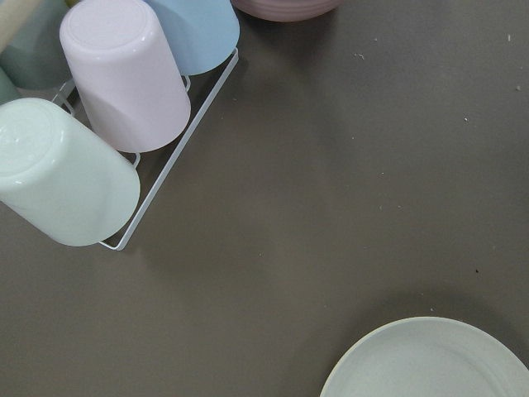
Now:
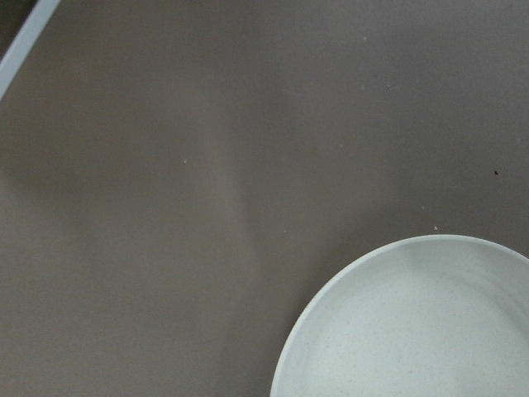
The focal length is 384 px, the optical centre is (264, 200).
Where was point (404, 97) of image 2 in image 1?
[410, 215]
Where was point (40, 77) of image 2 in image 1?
[170, 196]
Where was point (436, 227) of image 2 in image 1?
[431, 309]
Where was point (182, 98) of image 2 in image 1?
[259, 212]
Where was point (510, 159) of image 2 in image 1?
[487, 261]
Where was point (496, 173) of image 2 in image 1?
[477, 271]
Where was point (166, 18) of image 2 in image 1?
[251, 159]
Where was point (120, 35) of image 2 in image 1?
[221, 170]
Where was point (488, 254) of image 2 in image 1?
[465, 331]
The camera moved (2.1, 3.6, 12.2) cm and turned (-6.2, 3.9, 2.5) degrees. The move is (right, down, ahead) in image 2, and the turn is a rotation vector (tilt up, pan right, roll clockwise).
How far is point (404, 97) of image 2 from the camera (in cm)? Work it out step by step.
In image 1: (410, 215)
Lens distortion: small
With the camera's turn undone = (410, 215) rotated by (6.2, -3.9, -2.5) degrees = (381, 168)
Disparity in y = 168 − 97 = 71 px
Pixels from centre = 168 − 200 = -32 px
Depth = (focal length × move down − pixels from centre × move ahead) ÷ disparity = (384 × 3.6 − (-32) × 12.2) ÷ 71 = (1382.4 − (-390.4)) ÷ 71 = 1772.8 ÷ 71 = 25.0 cm
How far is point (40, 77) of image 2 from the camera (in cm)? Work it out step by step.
In image 1: (170, 196)
Lens distortion: small
With the camera's turn undone = (170, 196) rotated by (6.2, -3.9, -2.5) degrees = (140, 159)
Disparity in x = 140 − 40 = 100 px
Pixels from centre = 140 − 264 = -124 px
Depth = (focal length × move right − pixels from centre × move ahead) ÷ disparity = (384 × 2.1 − (-124) × 12.2) ÷ 100 = (806.4 − (-1512.8)) ÷ 100 = 2319.2 ÷ 100 = 23.2 cm
